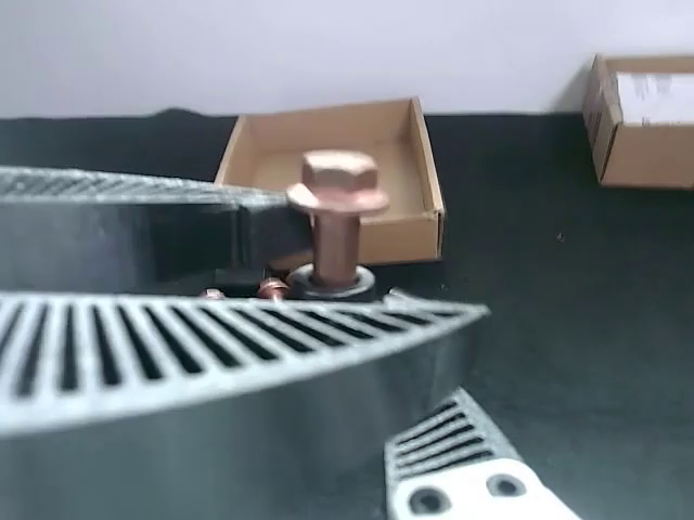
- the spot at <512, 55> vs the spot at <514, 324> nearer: The spot at <514, 324>
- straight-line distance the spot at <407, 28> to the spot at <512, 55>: 9.2 cm
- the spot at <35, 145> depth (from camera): 53.1 cm
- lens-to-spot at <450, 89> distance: 45.4 cm
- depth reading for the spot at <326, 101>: 48.4 cm
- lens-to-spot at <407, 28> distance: 42.3 cm
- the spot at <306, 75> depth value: 46.9 cm
